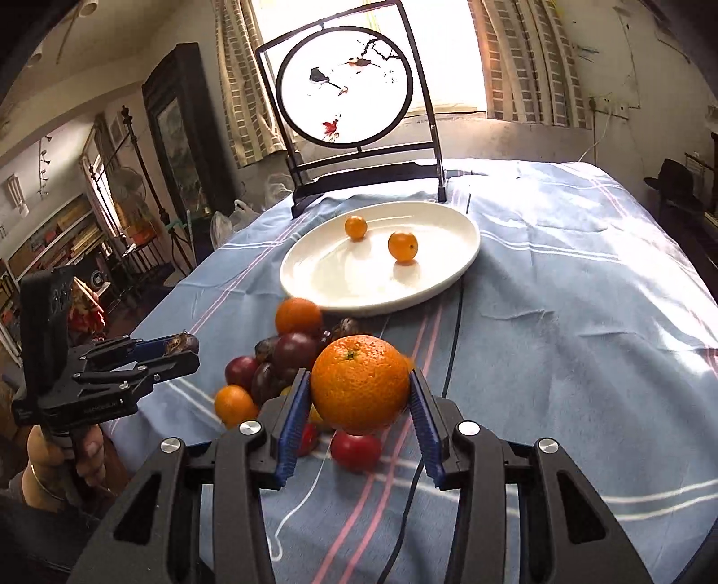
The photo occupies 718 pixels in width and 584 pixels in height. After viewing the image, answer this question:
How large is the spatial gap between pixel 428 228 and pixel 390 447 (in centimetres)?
30.7

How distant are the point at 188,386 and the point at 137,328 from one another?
264 mm

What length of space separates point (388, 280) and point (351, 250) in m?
0.10

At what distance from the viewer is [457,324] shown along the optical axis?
247 millimetres

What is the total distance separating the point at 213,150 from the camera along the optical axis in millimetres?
1337

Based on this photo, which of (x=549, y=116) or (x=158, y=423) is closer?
(x=158, y=423)

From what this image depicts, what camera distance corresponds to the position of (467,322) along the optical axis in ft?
0.80

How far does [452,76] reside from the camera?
844 mm

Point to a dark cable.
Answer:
[453, 342]

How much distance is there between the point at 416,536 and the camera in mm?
114

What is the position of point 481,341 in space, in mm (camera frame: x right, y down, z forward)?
(105, 30, 223)

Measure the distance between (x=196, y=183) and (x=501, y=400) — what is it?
192.4 centimetres

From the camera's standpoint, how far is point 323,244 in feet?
1.37

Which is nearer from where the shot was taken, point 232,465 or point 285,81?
point 232,465

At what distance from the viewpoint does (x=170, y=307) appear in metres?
0.43

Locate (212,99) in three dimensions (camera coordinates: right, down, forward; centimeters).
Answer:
(-94.4, -130.6, 119.5)

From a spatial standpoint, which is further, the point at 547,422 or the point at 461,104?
the point at 461,104

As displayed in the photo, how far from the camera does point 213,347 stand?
1.022 ft
